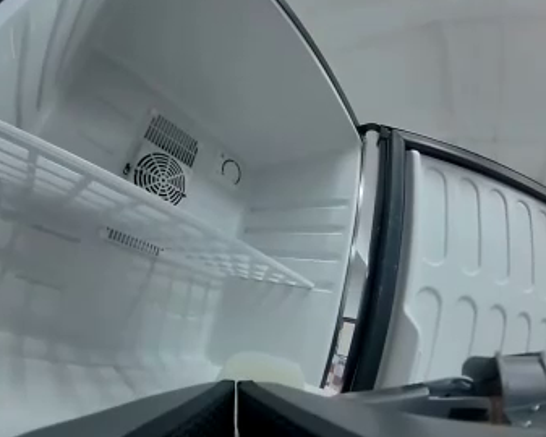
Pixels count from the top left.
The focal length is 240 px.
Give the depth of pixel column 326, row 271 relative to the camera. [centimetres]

32.1 cm.

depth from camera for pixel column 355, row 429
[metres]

0.057 m.

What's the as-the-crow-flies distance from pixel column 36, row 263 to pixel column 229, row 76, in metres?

0.328 m.

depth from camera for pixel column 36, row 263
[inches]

7.4 in.

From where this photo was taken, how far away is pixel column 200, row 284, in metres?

0.372 m.

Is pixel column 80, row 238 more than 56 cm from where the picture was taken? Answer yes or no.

No.

